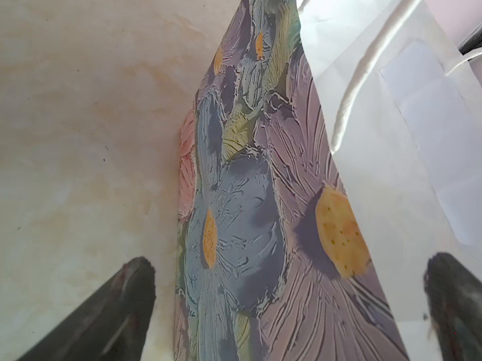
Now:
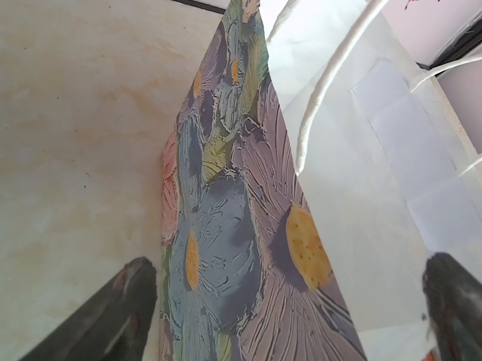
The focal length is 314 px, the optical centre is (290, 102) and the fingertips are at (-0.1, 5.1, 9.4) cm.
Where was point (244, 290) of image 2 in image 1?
[265, 272]
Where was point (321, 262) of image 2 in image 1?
[357, 250]
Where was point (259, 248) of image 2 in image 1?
[283, 230]
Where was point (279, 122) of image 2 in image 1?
[311, 96]
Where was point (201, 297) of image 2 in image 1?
[219, 276]
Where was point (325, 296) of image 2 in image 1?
[361, 286]
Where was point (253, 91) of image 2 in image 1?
[281, 64]
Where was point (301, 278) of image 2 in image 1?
[331, 264]
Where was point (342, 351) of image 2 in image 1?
[379, 346]
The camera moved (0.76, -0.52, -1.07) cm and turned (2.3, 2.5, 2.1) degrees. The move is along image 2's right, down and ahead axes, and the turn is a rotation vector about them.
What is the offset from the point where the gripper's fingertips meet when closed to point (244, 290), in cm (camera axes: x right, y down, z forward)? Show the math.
In image 1: (265, 272)
Lens distortion: small
Without the rotation = (265, 272) rotated by (-2.3, -2.5, -2.1) degrees = (257, 290)
Shift in x = 257 - 244 = 13 px
Pixels from centre = 257 - 290 = -33 px
Depth = (focal length * move right - pixels from centre * move ahead) / shift = (314 * 0.76 - (-33) * (-1.07)) / 13 = (238.64 - 35.31) / 13 = 203.33 / 13 = 15.6 cm
Right of the camera: about -2.3 cm
Down from the camera: about 8.7 cm
Offset = (right, down, depth) - fingertips = (-2.3, 8.7, 15.6) - (-0.1, 5.1, 9.4) = (-2.2, 3.6, 6.2) cm
Between the fingers? no
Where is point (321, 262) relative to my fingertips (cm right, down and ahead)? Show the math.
In image 1: (357, 250)
Lens distortion: small
Without the rotation = (357, 250) rotated by (-2.3, -2.5, -2.1) degrees = (350, 262)
Shift in x = 350 - 321 = 29 px
Pixels from centre = 350 - 290 = 60 px
Depth = (focal length * move right - pixels from centre * move ahead) / shift = (314 * 0.76 - 60 * (-1.07)) / 29 = (238.64 - (-64.2)) / 29 = 302.84 / 29 = 10.4 cm
Right of the camera: about 1.0 cm
Down from the camera: about 5.0 cm
Offset = (right, down, depth) - fingertips = (1.0, 5.0, 10.4) - (-0.1, 5.1, 9.4) = (1.1, -0.1, 1.0) cm
Between the fingers? maybe
